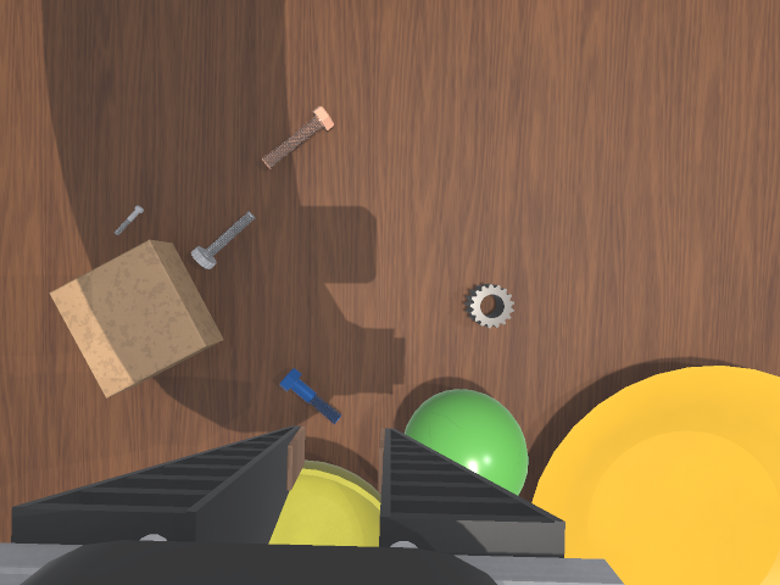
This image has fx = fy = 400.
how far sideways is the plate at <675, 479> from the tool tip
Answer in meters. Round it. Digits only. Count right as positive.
0.19
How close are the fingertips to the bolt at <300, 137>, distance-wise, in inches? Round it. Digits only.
7
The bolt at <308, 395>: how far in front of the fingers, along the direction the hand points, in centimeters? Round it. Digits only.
11
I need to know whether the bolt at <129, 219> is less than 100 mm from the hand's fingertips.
no
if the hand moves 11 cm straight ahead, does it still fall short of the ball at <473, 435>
no
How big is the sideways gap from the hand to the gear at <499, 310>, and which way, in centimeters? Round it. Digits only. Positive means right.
8
